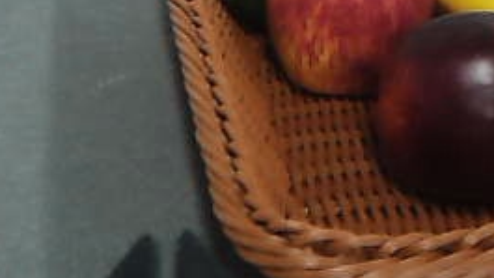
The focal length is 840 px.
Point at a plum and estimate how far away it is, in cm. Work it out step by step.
Pixel: (468, 105)
Edges: (467, 12), (467, 202)
Size in the image = 202 - 12 = 190 px
Real size: about 6.4 cm
Depth = focal length * real size / size in the image = 840 * 6.4 / 190 = 28.3 cm
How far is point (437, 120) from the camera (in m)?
0.274
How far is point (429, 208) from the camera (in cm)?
30.1
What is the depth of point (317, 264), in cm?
21.3
